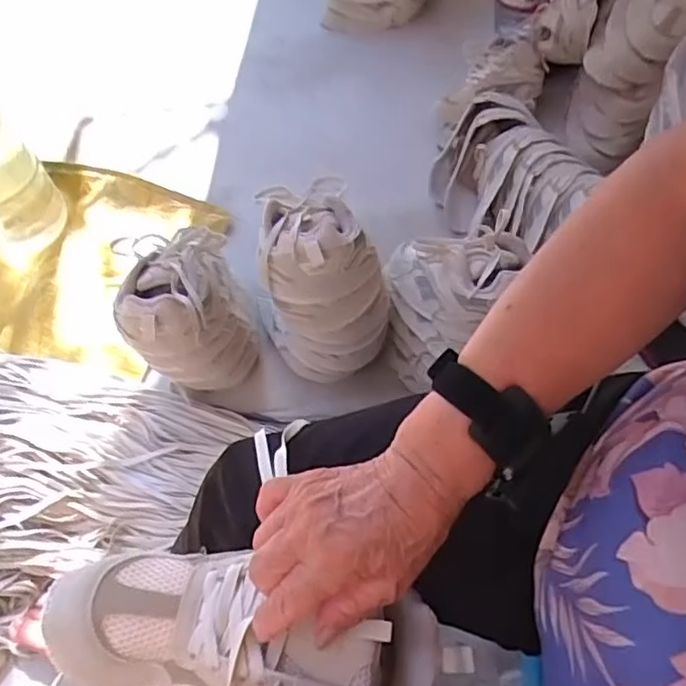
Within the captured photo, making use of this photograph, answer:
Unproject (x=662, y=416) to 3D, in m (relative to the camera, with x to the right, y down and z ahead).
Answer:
(0.163, 0.038, 0.313)

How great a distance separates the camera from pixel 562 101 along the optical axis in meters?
1.143

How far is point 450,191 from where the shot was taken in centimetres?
107.1

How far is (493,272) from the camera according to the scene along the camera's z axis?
2.224ft

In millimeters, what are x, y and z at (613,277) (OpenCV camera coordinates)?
(133, -32, 301)

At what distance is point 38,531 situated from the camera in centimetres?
75.7

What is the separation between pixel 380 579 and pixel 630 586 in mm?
118

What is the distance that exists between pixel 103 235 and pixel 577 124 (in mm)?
844

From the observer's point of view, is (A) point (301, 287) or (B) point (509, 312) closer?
(B) point (509, 312)

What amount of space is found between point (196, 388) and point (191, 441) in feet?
0.314

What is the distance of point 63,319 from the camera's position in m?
1.023

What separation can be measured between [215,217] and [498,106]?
530 mm

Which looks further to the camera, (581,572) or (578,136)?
(578,136)

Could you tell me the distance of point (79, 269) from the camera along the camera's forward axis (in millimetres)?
1072

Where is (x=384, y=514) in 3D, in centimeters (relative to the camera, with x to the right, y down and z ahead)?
(2.2, 9.0, 31.9)

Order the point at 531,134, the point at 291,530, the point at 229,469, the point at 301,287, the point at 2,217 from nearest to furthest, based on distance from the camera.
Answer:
the point at 291,530 → the point at 229,469 → the point at 301,287 → the point at 531,134 → the point at 2,217

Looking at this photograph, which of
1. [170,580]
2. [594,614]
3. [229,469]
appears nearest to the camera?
[594,614]

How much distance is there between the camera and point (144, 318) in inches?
27.16

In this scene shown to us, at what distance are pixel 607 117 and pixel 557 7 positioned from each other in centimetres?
26.5

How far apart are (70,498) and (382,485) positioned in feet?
1.922

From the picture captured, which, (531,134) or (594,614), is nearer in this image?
(594,614)

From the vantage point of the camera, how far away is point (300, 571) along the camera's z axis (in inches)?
12.39

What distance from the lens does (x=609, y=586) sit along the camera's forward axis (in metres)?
0.287
